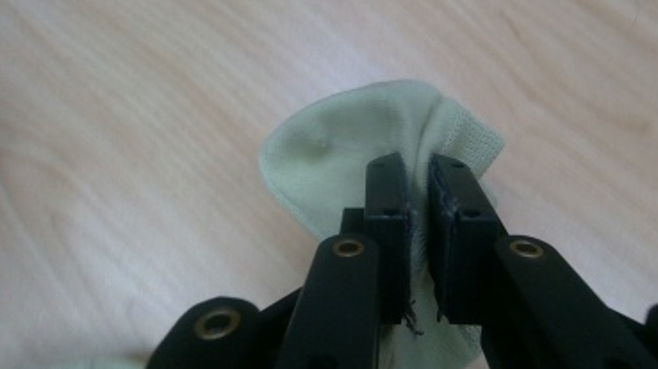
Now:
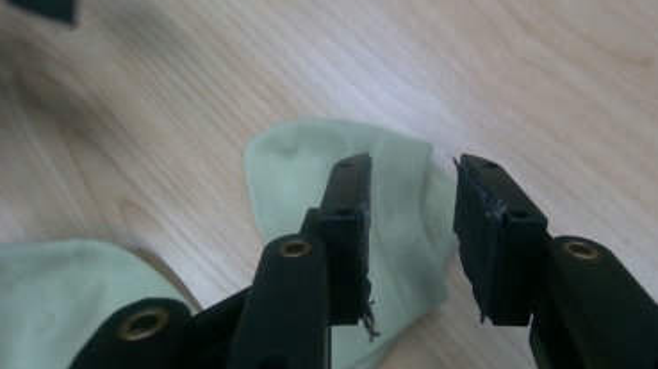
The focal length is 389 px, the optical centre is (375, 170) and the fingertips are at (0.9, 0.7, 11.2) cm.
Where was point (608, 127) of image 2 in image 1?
[613, 197]
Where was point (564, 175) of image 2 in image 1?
[574, 248]
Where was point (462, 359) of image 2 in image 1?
out of view
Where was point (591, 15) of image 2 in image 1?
[589, 79]
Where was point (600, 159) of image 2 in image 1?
[606, 231]
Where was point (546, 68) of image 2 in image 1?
[551, 137]
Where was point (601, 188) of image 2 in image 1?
[609, 259]
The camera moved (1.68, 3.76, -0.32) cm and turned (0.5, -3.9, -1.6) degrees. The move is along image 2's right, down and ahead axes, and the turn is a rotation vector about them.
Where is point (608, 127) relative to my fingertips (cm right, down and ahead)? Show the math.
Match in image 1: (613, 197)
Lens distortion: small
Corrected for the turn = (613, 197) rotated by (-0.5, 3.9, 1.6) degrees = (650, 209)
Disparity in y = 209 - 127 = 82 px
Pixels from centre = 209 - 170 = 39 px
Depth = (focal length * move down - pixels from centre * move ahead) / disparity = (389 * 3.76 - 39 * (-0.32)) / 82 = (1462.64 - (-12.48)) / 82 = 1475.12 / 82 = 18.0 cm
Right of the camera = (x - centre x) * depth / focal length = (608 - 375) * 18.0 / 389 = 10.8 cm
Down from the camera = (y - centre y) * depth / focal length = (127 - 170) * 18.0 / 389 = -2.0 cm
From the fingertips = (right, down, depth) - fingertips = (10.8, -2.0, 18.0) - (0.9, 0.7, 11.2) = (9.9, -2.7, 6.8) cm
Between the fingers? no
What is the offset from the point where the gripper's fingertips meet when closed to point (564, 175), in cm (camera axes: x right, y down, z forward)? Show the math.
Match in image 1: (574, 248)
Lens distortion: small
Corrected for the turn = (574, 248) rotated by (-0.5, 3.9, 1.6) degrees = (607, 261)
Disparity in y = 261 - 175 = 86 px
Pixels from centre = 261 - 170 = 91 px
Depth = (focal length * move down - pixels from centre * move ahead) / disparity = (389 * 3.76 - 91 * (-0.32)) / 86 = (1462.64 - (-29.12)) / 86 = 1491.76 / 86 = 17.3 cm
Right of the camera = (x - centre x) * depth / focal length = (564 - 375) * 17.3 / 389 = 8.4 cm
Down from the camera = (y - centre y) * depth / focal length = (175 - 170) * 17.3 / 389 = 0.2 cm
From the fingertips = (right, down, depth) - fingertips = (8.4, 0.2, 17.3) - (0.9, 0.7, 11.2) = (7.5, -0.5, 6.1) cm
Between the fingers? no
